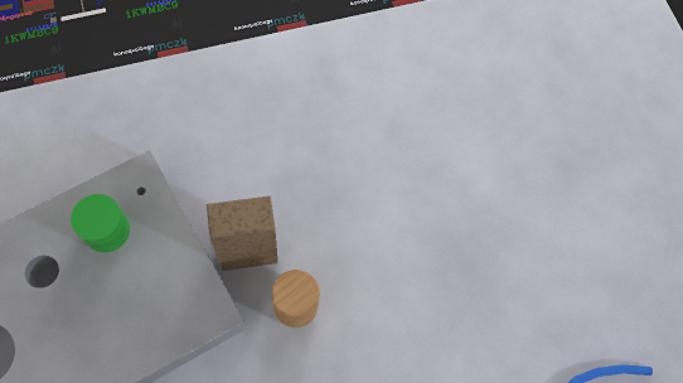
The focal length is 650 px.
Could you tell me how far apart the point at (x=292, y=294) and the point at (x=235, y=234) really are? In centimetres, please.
4.4
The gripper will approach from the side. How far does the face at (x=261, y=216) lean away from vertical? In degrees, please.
90
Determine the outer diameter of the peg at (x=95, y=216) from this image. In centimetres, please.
2.5
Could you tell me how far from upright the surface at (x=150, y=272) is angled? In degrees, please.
90
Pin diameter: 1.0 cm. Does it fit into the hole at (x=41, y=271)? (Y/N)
Y
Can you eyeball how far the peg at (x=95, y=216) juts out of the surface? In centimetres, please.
2.1
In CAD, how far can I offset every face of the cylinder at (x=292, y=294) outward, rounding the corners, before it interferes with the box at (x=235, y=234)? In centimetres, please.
1.3
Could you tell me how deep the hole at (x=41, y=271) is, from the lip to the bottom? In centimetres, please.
1.6
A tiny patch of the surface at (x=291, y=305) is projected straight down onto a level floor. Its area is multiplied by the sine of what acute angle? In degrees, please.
90
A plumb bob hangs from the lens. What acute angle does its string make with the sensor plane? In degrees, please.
67
